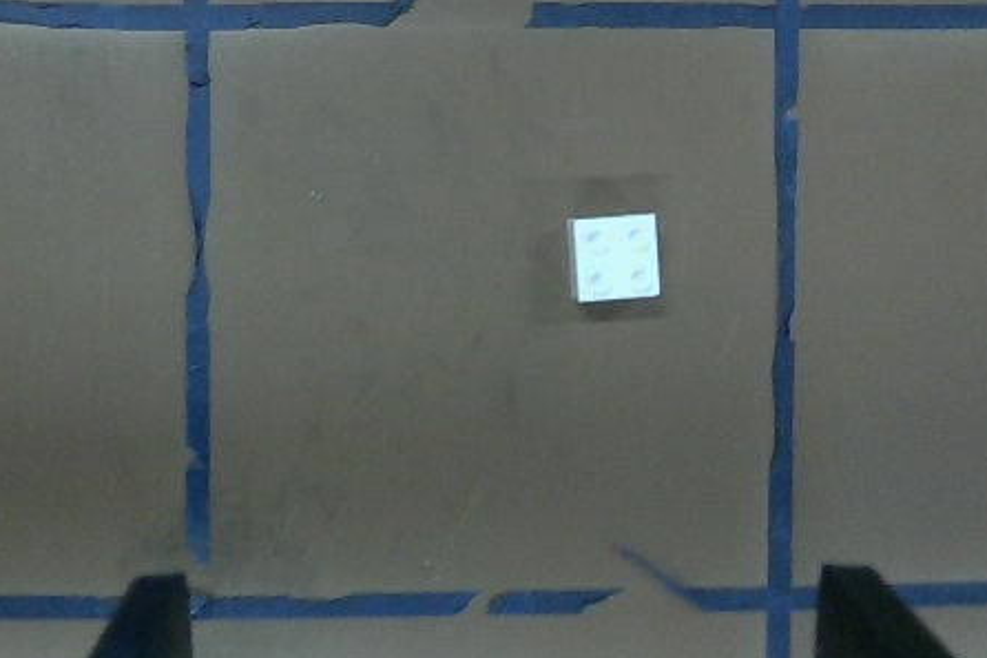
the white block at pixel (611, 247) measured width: 3 cm
